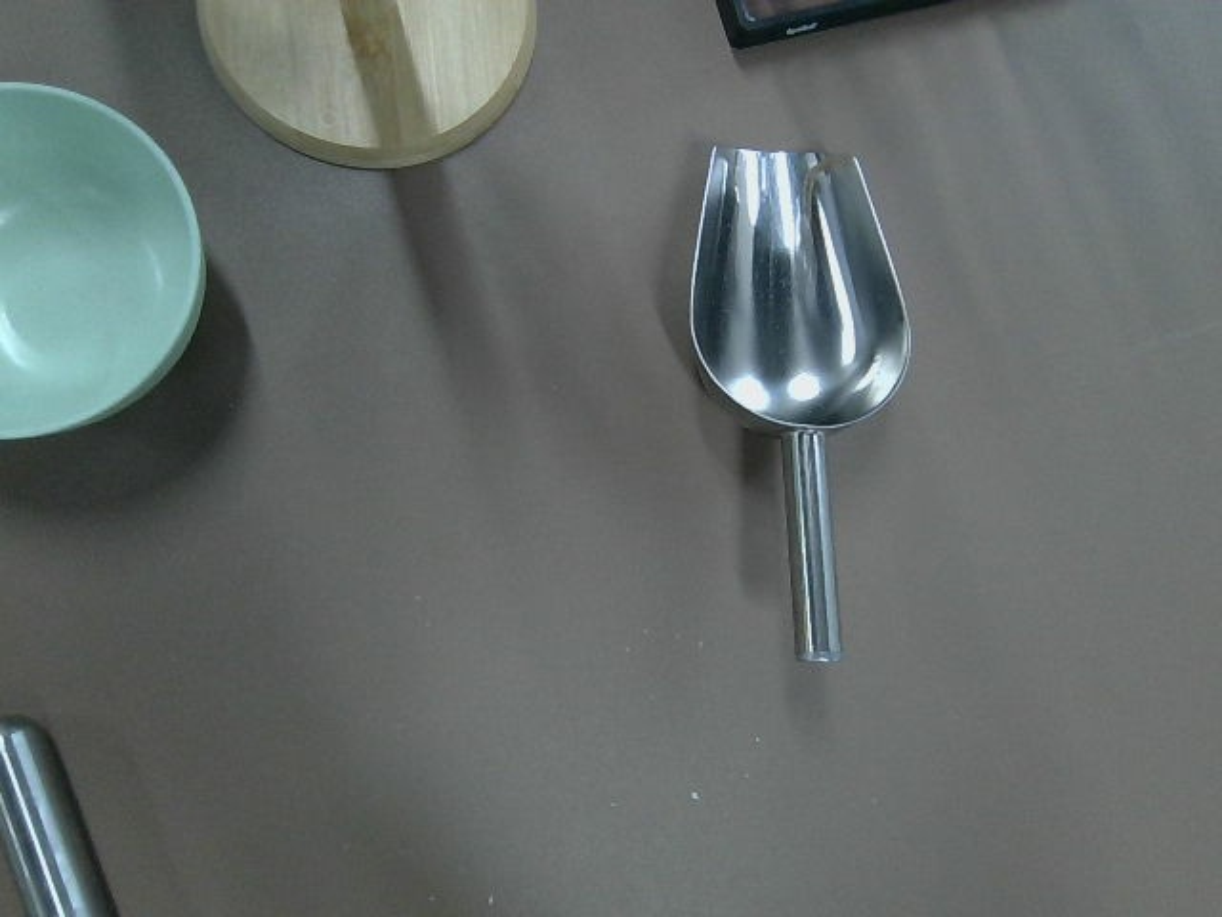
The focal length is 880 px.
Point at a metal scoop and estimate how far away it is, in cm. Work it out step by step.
Pixel: (799, 323)
Opposite edges: (800, 153), (800, 658)
Apparent size = 658 - 153 = 505 px
True size: about 23.0 cm
Depth = focal length * true size / apparent size = 880 * 23.0 / 505 = 40.1 cm
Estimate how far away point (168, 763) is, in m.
0.363
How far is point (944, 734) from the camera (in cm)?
40.7
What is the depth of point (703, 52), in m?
0.427
